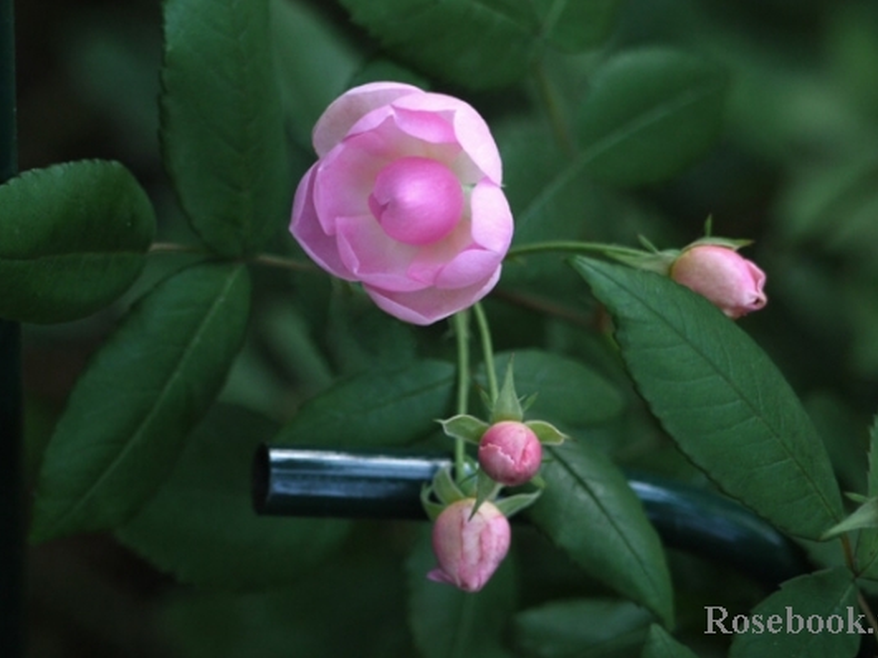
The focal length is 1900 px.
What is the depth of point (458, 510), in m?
0.395
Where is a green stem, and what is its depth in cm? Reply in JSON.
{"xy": [486, 351], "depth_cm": 40.8}
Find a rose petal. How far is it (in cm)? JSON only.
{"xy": [354, 111], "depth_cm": 40.4}
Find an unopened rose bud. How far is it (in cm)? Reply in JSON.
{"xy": [721, 278], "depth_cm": 40.8}
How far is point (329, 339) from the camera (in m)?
0.496
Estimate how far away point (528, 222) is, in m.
0.483
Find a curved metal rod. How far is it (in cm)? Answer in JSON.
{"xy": [407, 480], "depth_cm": 40.4}
